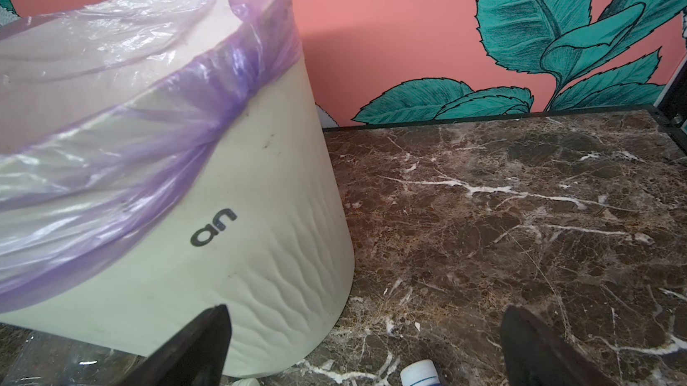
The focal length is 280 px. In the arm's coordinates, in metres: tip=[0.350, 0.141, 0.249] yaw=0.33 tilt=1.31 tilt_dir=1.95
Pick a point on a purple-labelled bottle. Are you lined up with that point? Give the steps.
Purple-labelled bottle: pixel (418, 376)
Going straight down, the gripper lands: below the image
Gap right in the image ~ 0.013 m
Gap up in the image ~ 0.026 m
Image right, in the arm's axes = (cos(yaw), sin(yaw)) = (cos(0.33), sin(0.33)) = (0.946, 0.324)
Image up, in the arm's axes = (-sin(yaw), cos(yaw)) = (-0.324, 0.946)
Move = gap right * image right + gap up * image up = 0.013 * (0.946, 0.324) + 0.026 * (-0.324, 0.946) = (0.004, 0.029) m
Goal = tip + move = (0.350, 0.141) + (0.004, 0.029) = (0.354, 0.170) m
Length of the move = sqrt(0.004**2 + 0.029**2) = 0.029 m
Lined up (within 0.02 m)? 0.029 >= 0.02, so no
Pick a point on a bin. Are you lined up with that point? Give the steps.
Bin: pixel (226, 208)
Going straight down, the gripper lands: below the image
Gap right in the image ~ -0.069 m
Gap up in the image ~ 0.055 m
Image right, in the arm's axes = (cos(yaw), sin(yaw)) = (cos(0.33), sin(0.33)) = (0.946, 0.324)
Image up, in the arm's axes = (-sin(yaw), cos(yaw)) = (-0.324, 0.946)
Move = gap right * image right + gap up * image up = -0.069 * (0.946, 0.324) + 0.055 * (-0.324, 0.946) = (-0.083, 0.030) m
Goal = tip + move = (0.350, 0.141) + (-0.083, 0.030) = (0.267, 0.171) m
Length of the move = sqrt((-0.083)**2 + 0.030**2) = 0.088 m
Lined up (within 0.02 m)? 0.088 >= 0.02, so no
